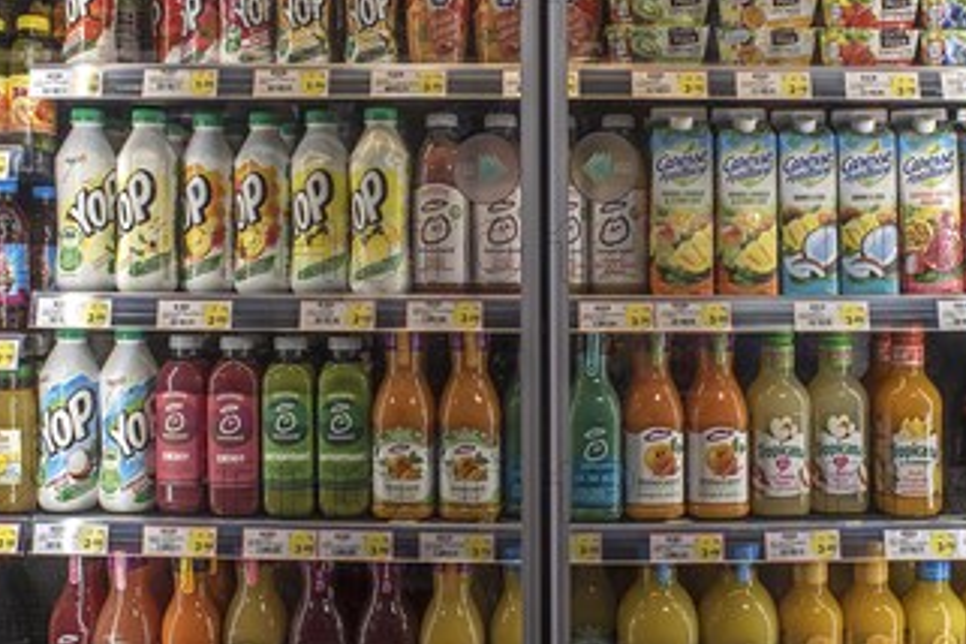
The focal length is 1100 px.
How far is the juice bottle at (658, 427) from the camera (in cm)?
186.8
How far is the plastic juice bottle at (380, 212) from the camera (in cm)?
188.1
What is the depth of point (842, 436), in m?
1.912
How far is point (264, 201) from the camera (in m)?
1.901
